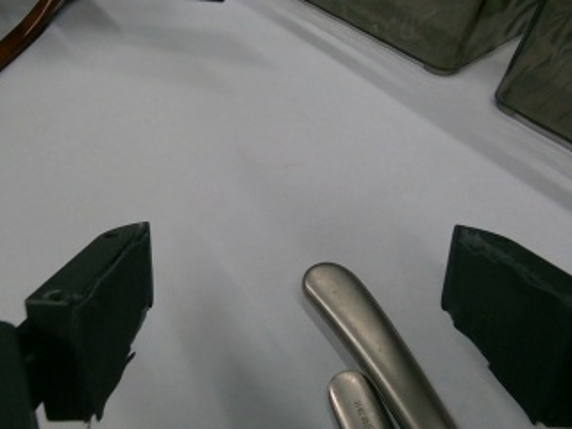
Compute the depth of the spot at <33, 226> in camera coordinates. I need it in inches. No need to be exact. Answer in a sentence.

The camera is separated from the spot at <33, 226> by 6 inches.

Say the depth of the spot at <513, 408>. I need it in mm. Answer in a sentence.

The z-distance from the camera to the spot at <513, 408> is 111 millimeters.

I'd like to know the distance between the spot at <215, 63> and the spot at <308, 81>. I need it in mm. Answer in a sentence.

The spot at <308, 81> lies at a distance from the spot at <215, 63> of about 55 millimeters.

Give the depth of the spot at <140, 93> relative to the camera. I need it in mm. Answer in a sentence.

In camera coordinates, the spot at <140, 93> has a depth of 201 millimeters.

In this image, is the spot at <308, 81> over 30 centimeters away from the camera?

no

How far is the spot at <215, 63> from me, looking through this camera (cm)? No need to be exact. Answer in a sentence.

Relative to the camera, the spot at <215, 63> sits at a depth of 22 centimeters.

